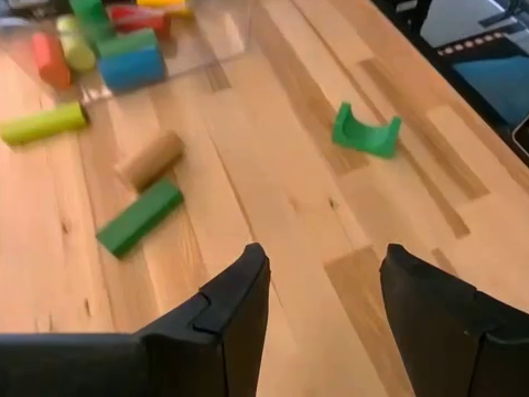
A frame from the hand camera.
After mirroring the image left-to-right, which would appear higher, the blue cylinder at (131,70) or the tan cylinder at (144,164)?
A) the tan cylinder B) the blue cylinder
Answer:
B) the blue cylinder
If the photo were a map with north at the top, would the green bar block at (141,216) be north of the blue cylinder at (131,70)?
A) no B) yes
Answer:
A) no
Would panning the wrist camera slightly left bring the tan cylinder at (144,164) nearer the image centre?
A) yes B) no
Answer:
A) yes
